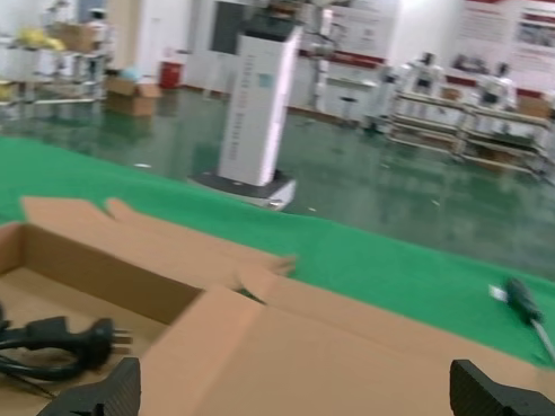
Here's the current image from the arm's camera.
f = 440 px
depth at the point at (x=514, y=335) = 1.8 feet
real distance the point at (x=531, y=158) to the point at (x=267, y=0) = 16.1 feet
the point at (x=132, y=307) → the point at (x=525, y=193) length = 17.6 feet
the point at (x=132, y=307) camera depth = 1.5 feet
